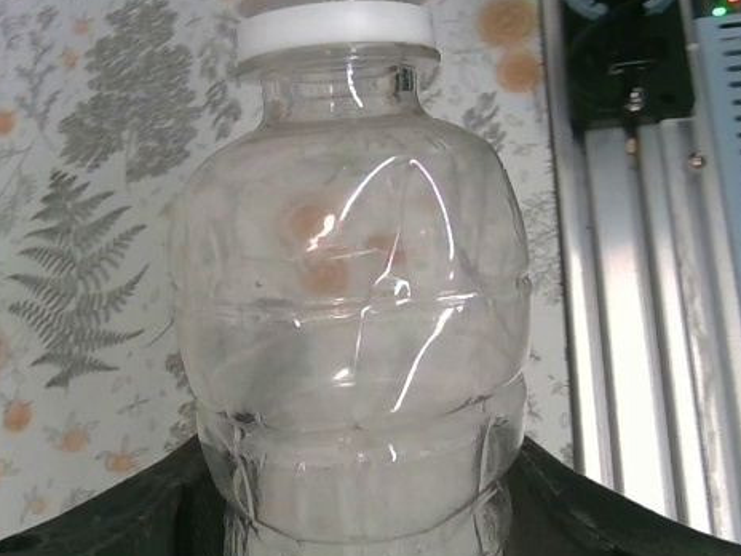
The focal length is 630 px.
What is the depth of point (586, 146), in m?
0.37
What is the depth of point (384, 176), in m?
0.09
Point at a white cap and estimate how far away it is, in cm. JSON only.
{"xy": [366, 21], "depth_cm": 8.5}
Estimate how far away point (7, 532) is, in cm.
36.7
